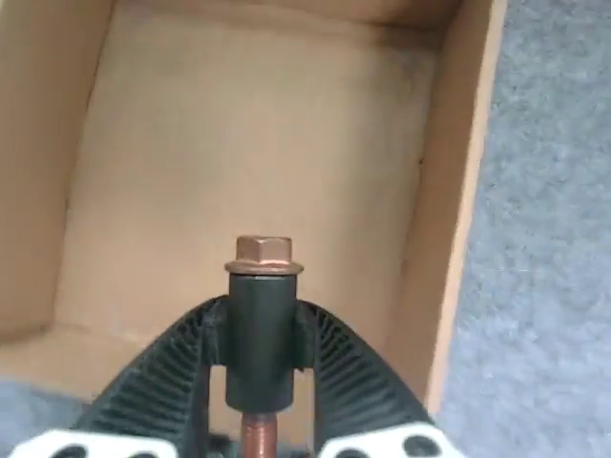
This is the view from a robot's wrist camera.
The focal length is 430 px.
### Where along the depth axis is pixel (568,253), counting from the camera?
20.2 centimeters

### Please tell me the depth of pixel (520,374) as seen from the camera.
19.8 centimeters

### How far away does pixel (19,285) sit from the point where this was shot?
19.7 centimeters

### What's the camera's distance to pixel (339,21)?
21.7 centimeters

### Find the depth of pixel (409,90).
21.5 centimeters

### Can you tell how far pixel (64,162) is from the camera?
21.7 centimeters

